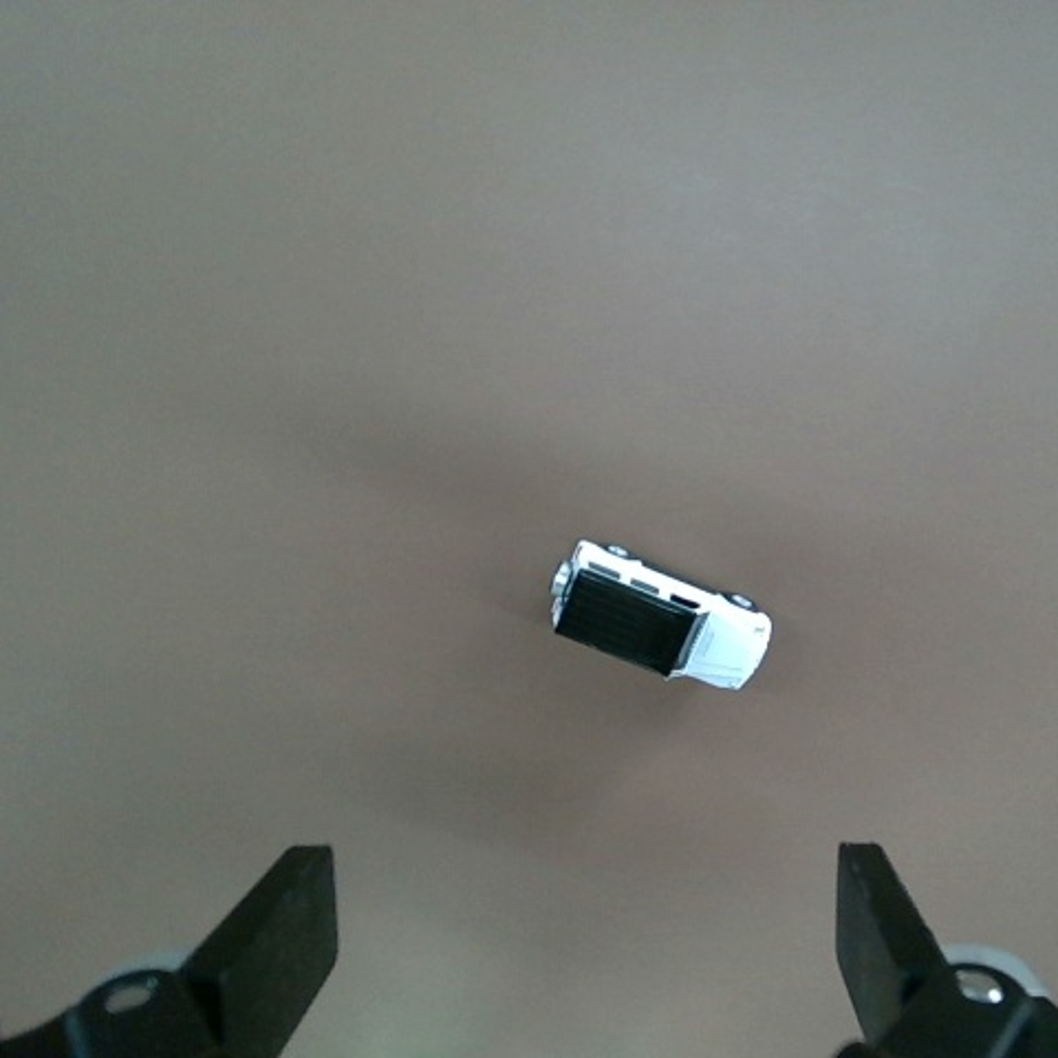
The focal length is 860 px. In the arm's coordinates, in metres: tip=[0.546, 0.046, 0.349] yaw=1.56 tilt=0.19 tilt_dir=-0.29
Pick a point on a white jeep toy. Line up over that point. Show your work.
White jeep toy: pixel (618, 605)
Going straight down, the gripper lands at: (654, 483)
Offset right in the picture ≈ -0.019 m
Offset up in the picture ≈ -0.058 m
Picture right, in the arm's axes = (cos(yaw), sin(yaw)) = (cos(1.56), sin(1.56)) = (0.011, 1.000)
Picture up, in the arm's axes = (-sin(yaw), cos(yaw)) = (-1.000, 0.011)
Move = offset right × picture right + offset up × picture up = -0.019 × (0.011, 1.000) + (-0.058) × (-1.000, 0.011) = (0.058, -0.020) m
New position = tip + move = (0.546, 0.046) + (0.058, -0.020) = (0.604, 0.026) m
Length of the move = √(0.058² + (-0.020)²) = 0.061 m
Lined up already (within 0.02 m)? 0.061 ≥ 0.02, so no
